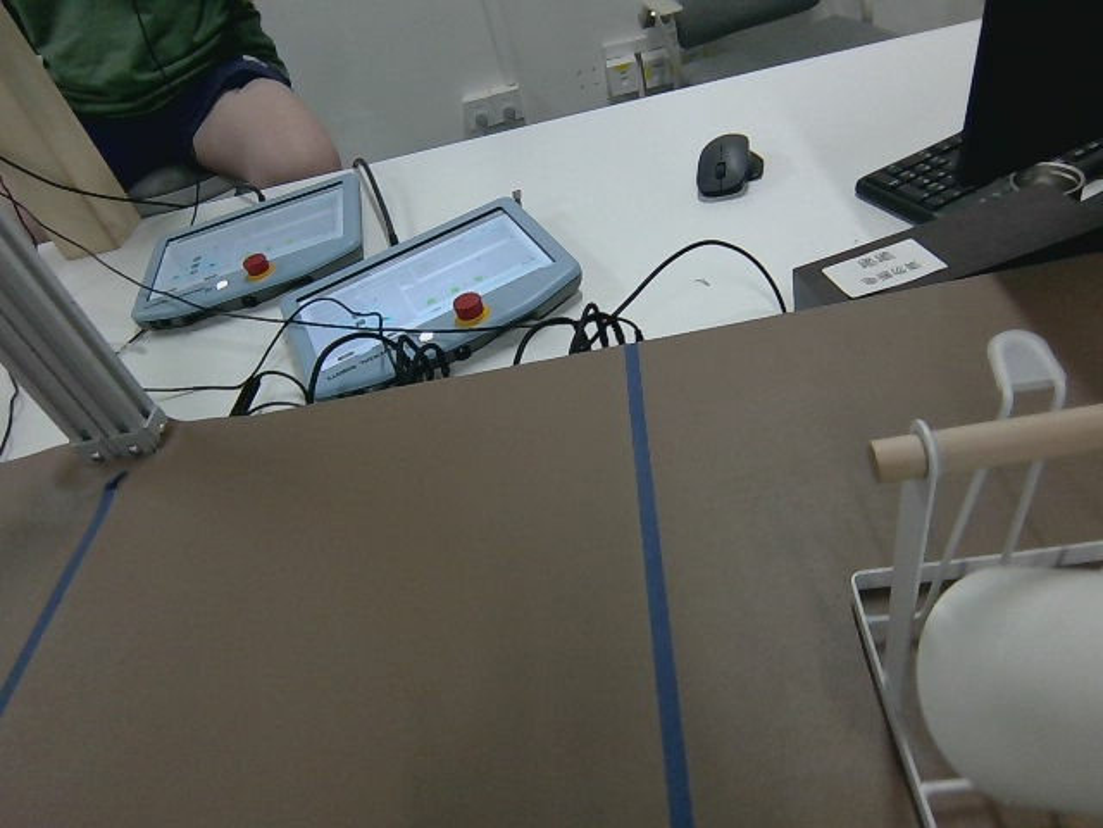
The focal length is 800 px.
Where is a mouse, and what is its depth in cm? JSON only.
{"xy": [729, 164], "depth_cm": 89.4}
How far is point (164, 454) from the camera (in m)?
0.616
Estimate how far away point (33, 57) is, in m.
1.105
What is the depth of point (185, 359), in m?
0.927
